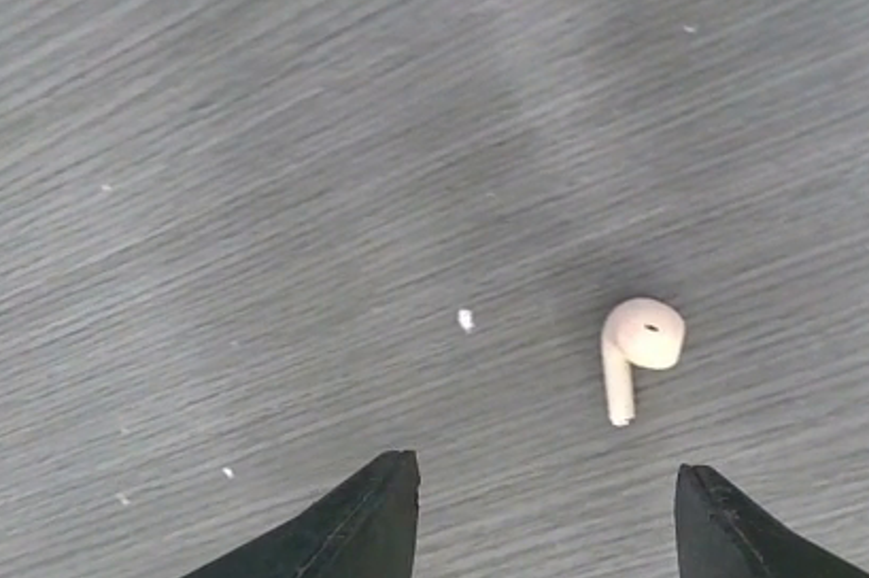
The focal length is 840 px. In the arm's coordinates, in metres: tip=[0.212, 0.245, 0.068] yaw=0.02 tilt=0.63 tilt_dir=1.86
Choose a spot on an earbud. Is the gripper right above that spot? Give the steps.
Earbud: pixel (644, 332)
Going straight down, the gripper lands at: (591, 404)
Offset right in the picture ≈ 0.013 m
Offset up in the picture ≈ 0.021 m
Picture right, in the arm's axes = (cos(yaw), sin(yaw)) = (cos(0.02), sin(0.02)) = (1.000, 0.020)
Picture up, in the arm's axes = (-sin(yaw), cos(yaw)) = (-0.020, 1.000)
Move = offset right × picture right + offset up × picture up = 0.013 × (1.000, 0.020) + 0.021 × (-0.020, 1.000) = (0.013, 0.021) m
New position = tip + move = (0.212, 0.245) + (0.013, 0.021) = (0.225, 0.266) m
Length of the move = √(0.013² + 0.021²) = 0.025 m
Lined up (within 0.02 m)? 0.025 ≥ 0.02, so no
